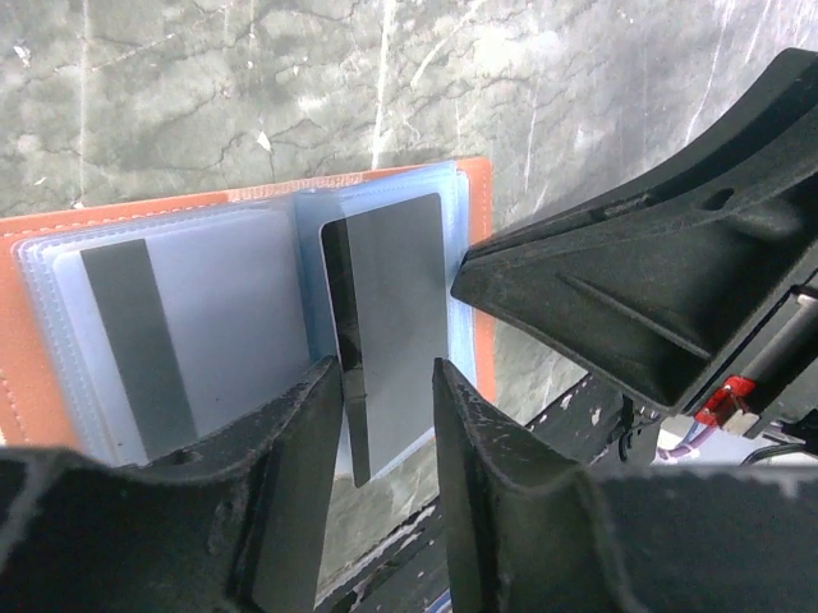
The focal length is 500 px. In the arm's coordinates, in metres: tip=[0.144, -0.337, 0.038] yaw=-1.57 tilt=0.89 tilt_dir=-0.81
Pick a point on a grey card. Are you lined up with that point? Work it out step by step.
Grey card: at (399, 319)
Going straight down, the gripper lands at: (411, 372)
Gap right in the image ≈ 0.008 m, after correcting for the viewing angle (in raw pixels, the point is left of the landing spot)
Gap up in the image ≈ 0.011 m
Image right, in the arm's axes = (cos(yaw), sin(yaw)) = (cos(-1.57), sin(-1.57)) = (0.001, -1.000)
Image up, in the arm's axes = (-sin(yaw), cos(yaw)) = (1.000, 0.001)
Move = gap right × image right + gap up × image up = 0.008 × (0.001, -1.000) + 0.011 × (1.000, 0.001) = (0.011, -0.008) m
New position = tip + move = (0.144, -0.337) + (0.011, -0.008) = (0.155, -0.345) m
Distance to move = √(0.011² + (-0.008)²) = 0.014 m
Lined up (within 0.02 m)? 0.014 < 0.02, so yes
